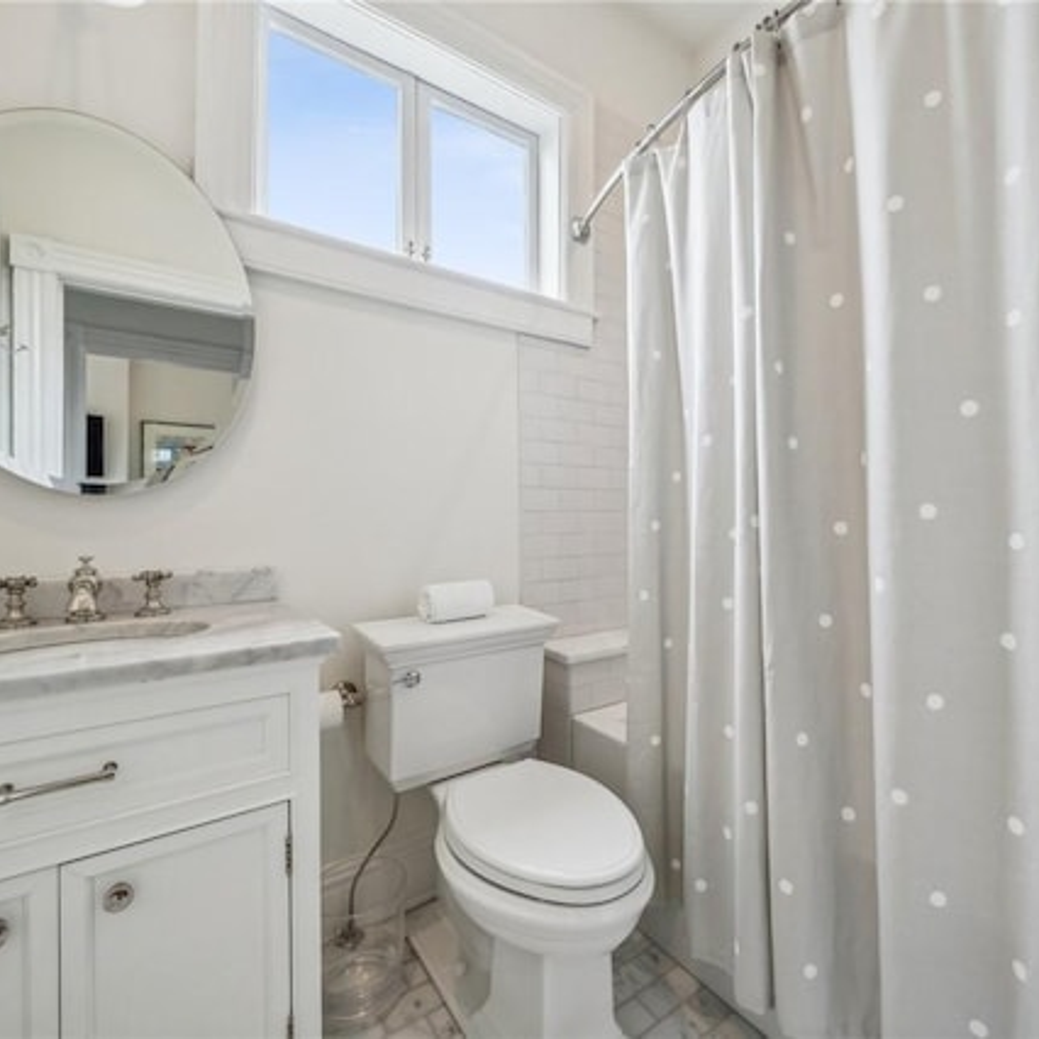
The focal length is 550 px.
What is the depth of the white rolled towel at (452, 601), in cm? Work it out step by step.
Endpoints: (417, 606), (495, 598)
Real size ≈ 20.5 cm
Apparent size = sqrt((495 - 417)^2 + (606 - 598)^2) = 78 px
Distance = focal length * real size / apparent size = 550 * 20.5 / 78 = 144.6 cm
